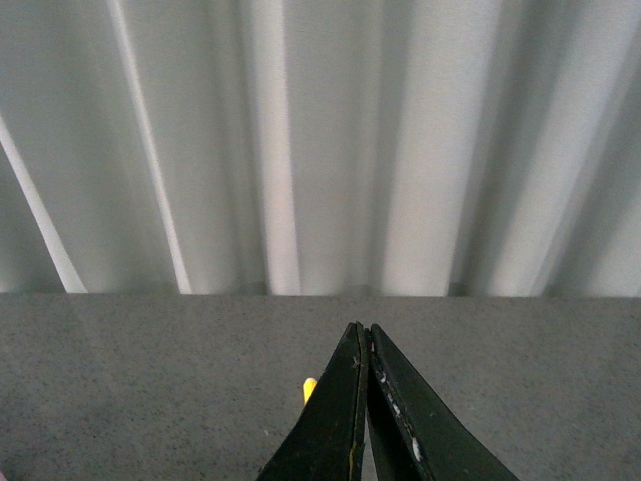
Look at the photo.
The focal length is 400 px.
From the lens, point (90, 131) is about 48 centimetres away.
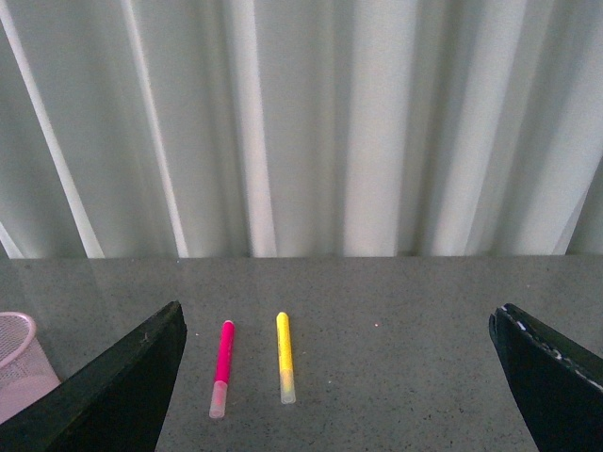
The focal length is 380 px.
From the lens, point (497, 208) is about 66 centimetres away.
